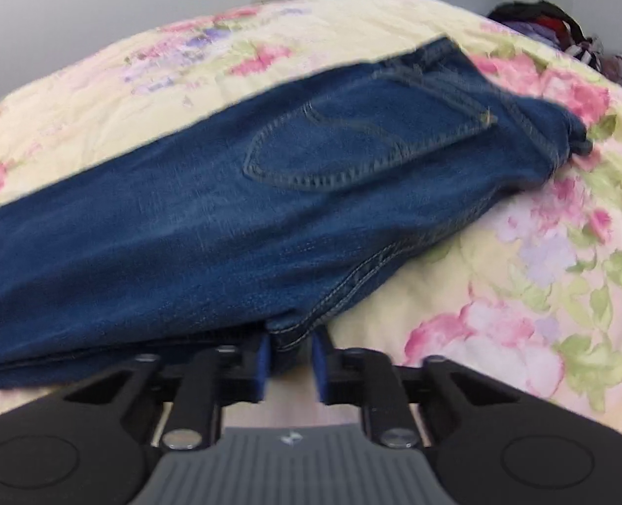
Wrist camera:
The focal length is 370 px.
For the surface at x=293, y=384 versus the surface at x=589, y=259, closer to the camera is the surface at x=293, y=384.
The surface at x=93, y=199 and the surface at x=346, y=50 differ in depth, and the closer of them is the surface at x=93, y=199.
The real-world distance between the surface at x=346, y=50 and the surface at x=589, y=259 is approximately 402 millimeters.
